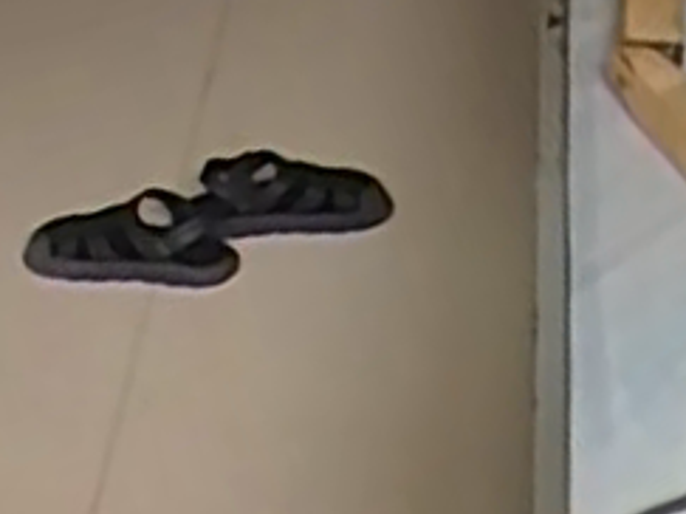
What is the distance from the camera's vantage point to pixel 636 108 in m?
1.113

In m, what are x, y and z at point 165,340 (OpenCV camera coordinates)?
(-0.174, 0.081, 1.591)

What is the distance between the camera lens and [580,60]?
1195mm

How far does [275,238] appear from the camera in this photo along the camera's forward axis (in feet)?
5.573

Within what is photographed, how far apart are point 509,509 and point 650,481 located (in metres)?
0.457

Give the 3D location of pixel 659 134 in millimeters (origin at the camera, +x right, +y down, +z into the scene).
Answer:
(201, -77, 1086)

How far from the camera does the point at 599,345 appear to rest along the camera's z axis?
923mm

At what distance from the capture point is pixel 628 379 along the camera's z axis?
0.892 metres

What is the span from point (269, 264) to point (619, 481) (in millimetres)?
895

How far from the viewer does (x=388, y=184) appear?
1808 millimetres

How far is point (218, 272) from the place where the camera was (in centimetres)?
167.0

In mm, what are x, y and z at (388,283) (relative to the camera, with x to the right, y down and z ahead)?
(43, 27, 1624)

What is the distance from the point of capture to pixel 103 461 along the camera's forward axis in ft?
4.743

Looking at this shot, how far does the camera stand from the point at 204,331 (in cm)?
160.5
